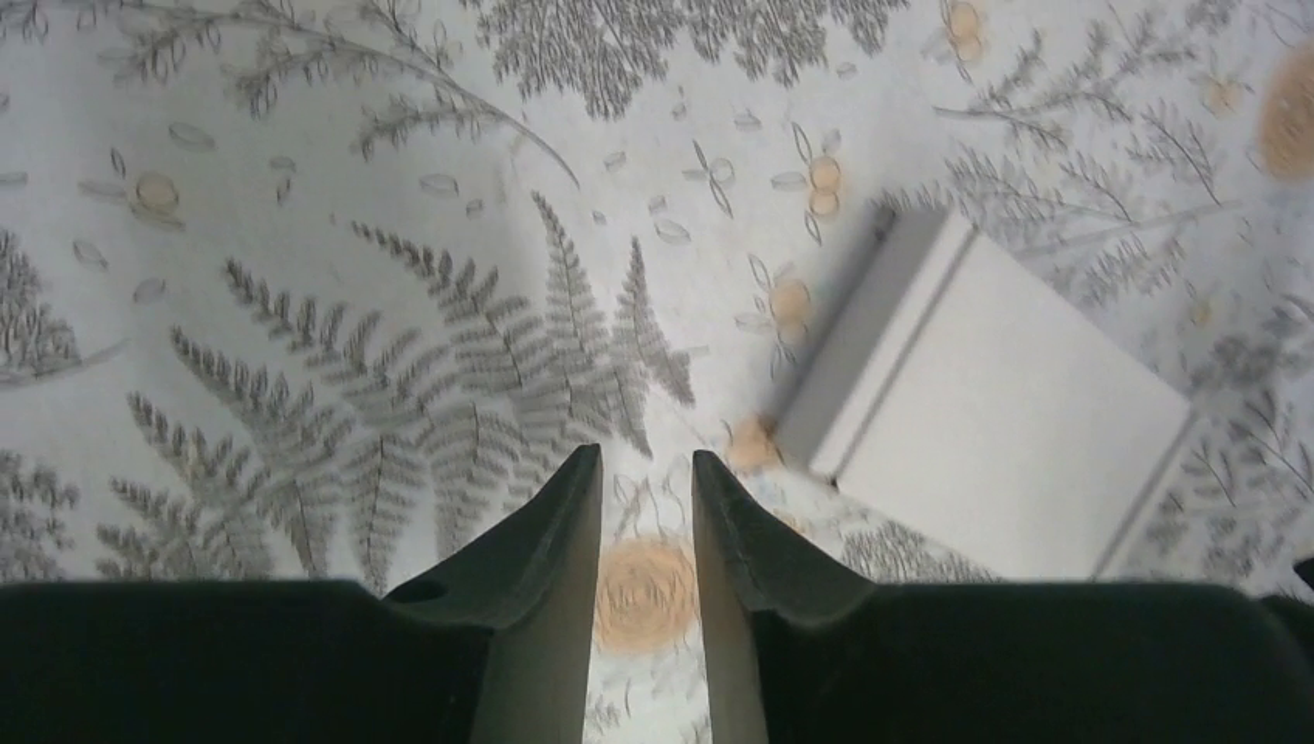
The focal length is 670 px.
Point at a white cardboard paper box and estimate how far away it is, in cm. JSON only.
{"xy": [978, 417], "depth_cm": 19.2}
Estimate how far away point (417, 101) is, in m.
0.154
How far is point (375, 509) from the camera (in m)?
0.173
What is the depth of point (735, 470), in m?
0.203
